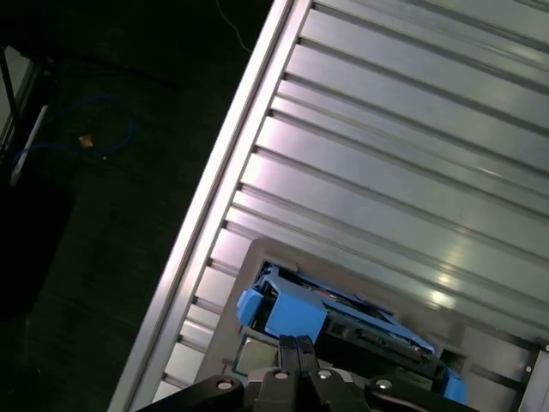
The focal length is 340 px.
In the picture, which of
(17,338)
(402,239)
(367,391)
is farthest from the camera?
(17,338)

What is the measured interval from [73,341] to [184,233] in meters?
1.073

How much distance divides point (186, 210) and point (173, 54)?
552mm

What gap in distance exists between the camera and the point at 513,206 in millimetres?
322

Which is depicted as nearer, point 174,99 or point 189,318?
point 189,318

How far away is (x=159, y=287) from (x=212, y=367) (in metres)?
0.091

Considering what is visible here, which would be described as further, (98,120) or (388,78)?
(98,120)

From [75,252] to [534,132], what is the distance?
1.257 meters

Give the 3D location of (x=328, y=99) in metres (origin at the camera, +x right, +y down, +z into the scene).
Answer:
(0.054, -0.108, 0.334)

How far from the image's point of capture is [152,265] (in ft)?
3.701

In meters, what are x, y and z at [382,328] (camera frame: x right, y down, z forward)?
(0.063, 0.069, 0.198)

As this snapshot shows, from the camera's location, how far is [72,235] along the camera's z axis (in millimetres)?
1146

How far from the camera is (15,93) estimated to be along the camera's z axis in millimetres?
1057

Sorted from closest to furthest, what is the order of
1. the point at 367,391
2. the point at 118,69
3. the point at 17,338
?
the point at 367,391 → the point at 118,69 → the point at 17,338

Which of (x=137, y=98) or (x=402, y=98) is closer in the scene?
(x=402, y=98)

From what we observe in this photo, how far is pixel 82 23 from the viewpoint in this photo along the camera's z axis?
1.205m

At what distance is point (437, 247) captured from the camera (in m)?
0.322

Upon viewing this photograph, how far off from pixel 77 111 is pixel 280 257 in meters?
1.177

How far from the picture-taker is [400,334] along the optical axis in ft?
0.660

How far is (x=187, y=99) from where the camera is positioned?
1164 mm

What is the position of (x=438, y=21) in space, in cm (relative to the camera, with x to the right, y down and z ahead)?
(16.2, -18.7, 33.2)

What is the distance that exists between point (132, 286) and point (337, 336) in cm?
109.7

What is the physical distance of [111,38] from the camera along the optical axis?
1.197 meters
